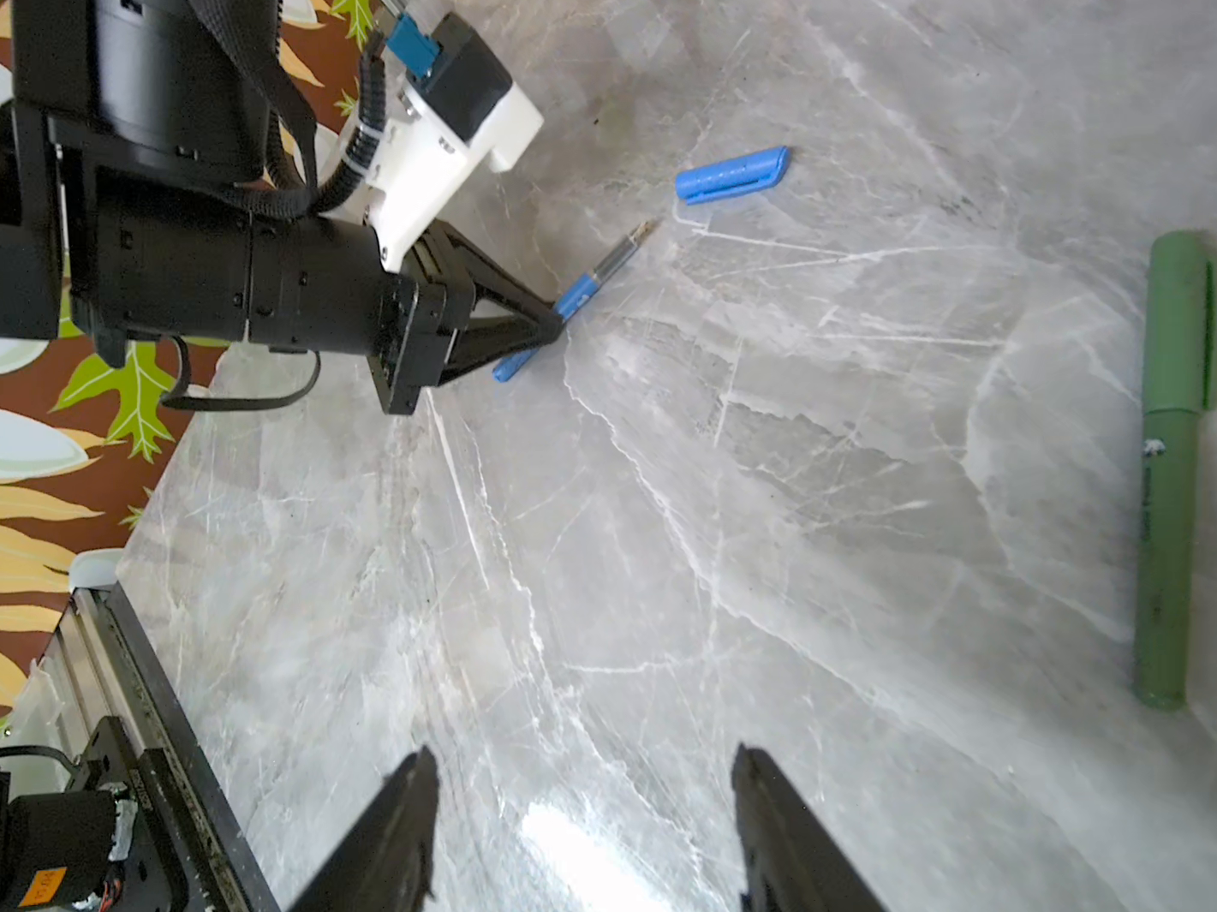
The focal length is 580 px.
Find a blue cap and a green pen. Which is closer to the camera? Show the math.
Blue cap: at (730, 178), depth: about 29.6 cm
Green pen: at (1172, 475), depth: about 16.9 cm
Comparison: 16.9 < 29.6
Closer: green pen
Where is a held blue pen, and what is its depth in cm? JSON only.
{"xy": [589, 289], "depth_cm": 33.0}
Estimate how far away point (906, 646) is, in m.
0.198
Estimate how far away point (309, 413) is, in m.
0.469
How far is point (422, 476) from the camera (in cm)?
36.7
